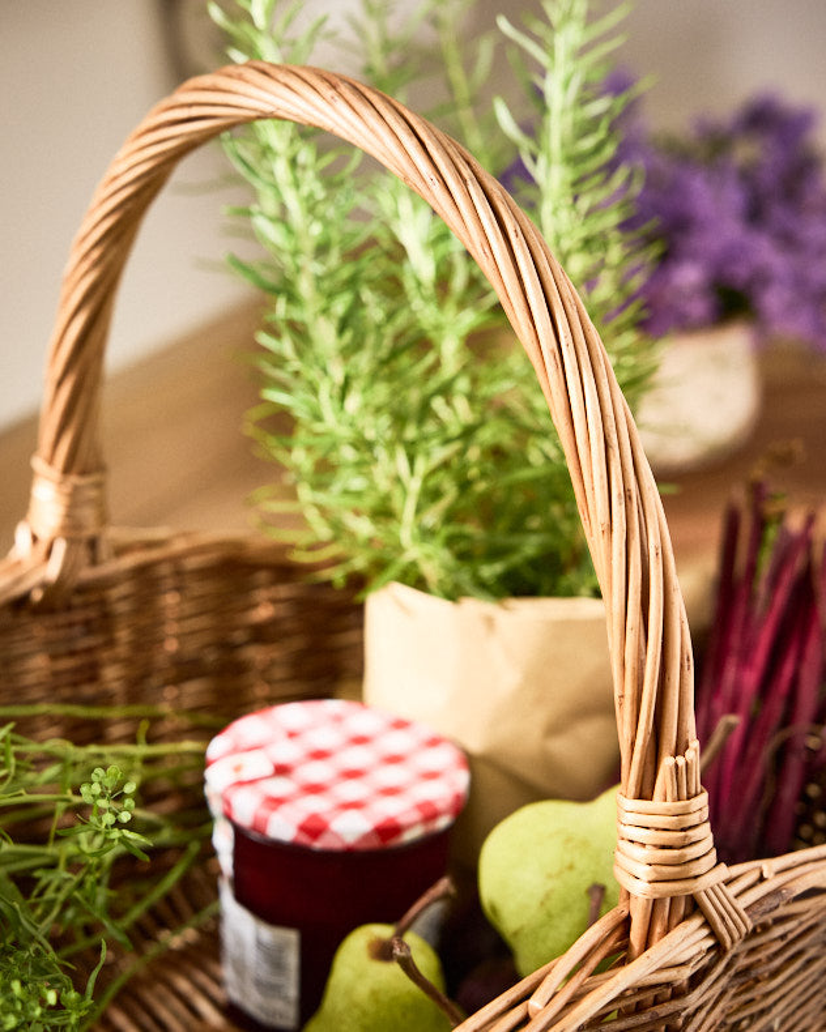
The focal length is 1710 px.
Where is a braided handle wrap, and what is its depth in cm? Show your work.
Location: (537, 331)
Endpoints: (132, 135), (707, 879)
Span in the image = sqrt((707 - 132)**2 + (879 - 135)**2) = 940 px
Physical span ~ 23.5 cm
Depth = focal length * physical span / span in the image = 1710 * 23.5 / 940 = 42.8 cm
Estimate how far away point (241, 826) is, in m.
0.500
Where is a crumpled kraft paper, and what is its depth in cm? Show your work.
Location: (499, 694)
Endpoints: (369, 597), (614, 780)
Span in the image = sqrt((614 - 369)**2 + (780 - 597)**2) = 306 px
Physical span ~ 9.7 cm
Depth = focal length * physical span / span in the image = 1710 * 9.7 / 306 = 54.2 cm
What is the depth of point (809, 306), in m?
0.804
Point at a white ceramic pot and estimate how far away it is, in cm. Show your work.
Location: (701, 399)
Endpoints: (663, 473), (740, 322)
Span in the image = sqrt((740 - 663)**2 + (473 - 322)**2) = 169 px
Physical span ~ 8.3 cm
Depth = focal length * physical span / span in the image = 1710 * 8.3 / 169 = 84.0 cm
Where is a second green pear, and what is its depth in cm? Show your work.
Location: (548, 874)
Endpoints: (514, 962), (613, 787)
Span in the image = sqrt((613 - 514)**2 + (962 - 787)**2) = 201 px
Physical span ~ 5.6 cm
Depth = focal length * physical span / span in the image = 1710 * 5.6 / 201 = 47.6 cm
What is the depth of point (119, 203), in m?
0.517
